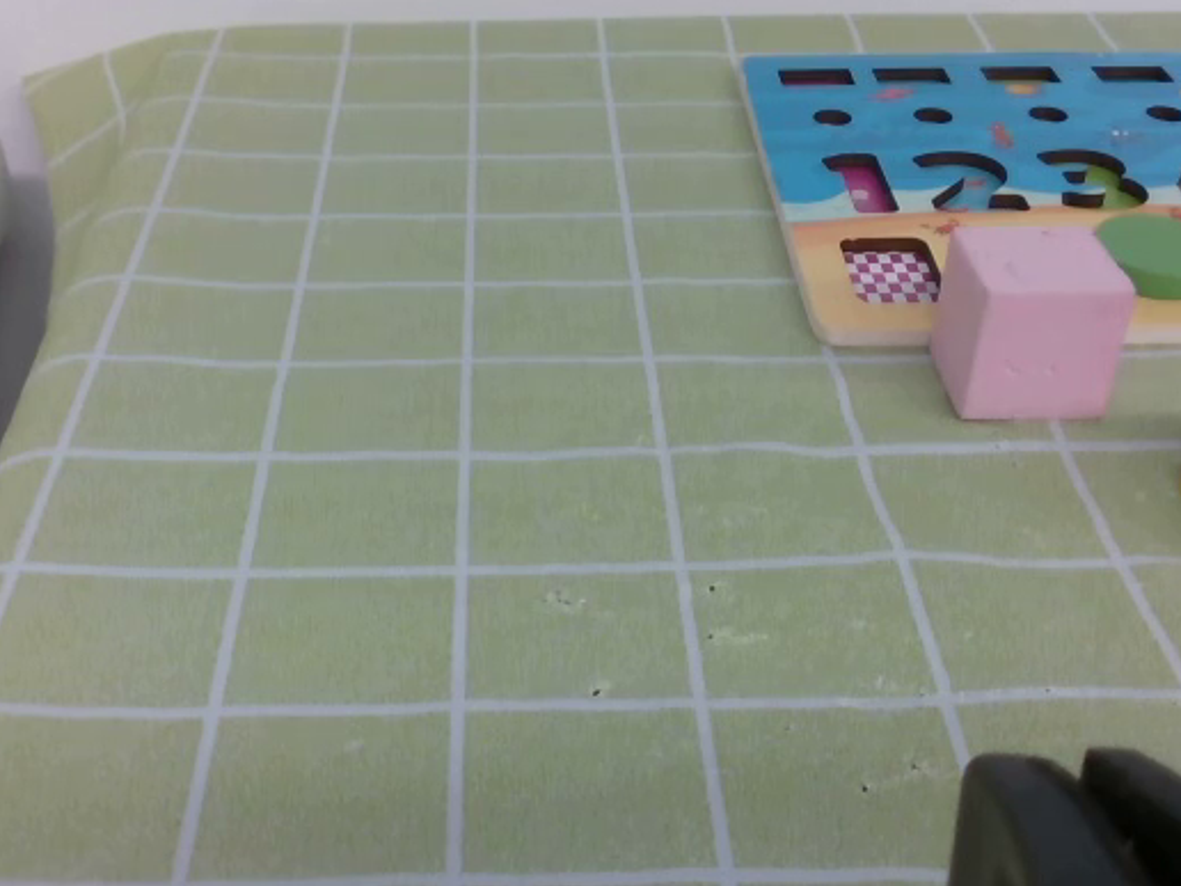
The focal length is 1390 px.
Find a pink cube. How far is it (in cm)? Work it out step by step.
Location: (1035, 305)
Opposite edges: (934, 322), (1127, 322)
Size in pixels = 1127 − 934 = 193 px
Physical size ≈ 4.6 cm
Distance = focal length × physical size / size in pixels = 1390 × 4.6 / 193 = 33.1 cm
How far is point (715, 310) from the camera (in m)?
0.39
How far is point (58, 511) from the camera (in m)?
0.32
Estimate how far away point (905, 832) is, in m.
0.25
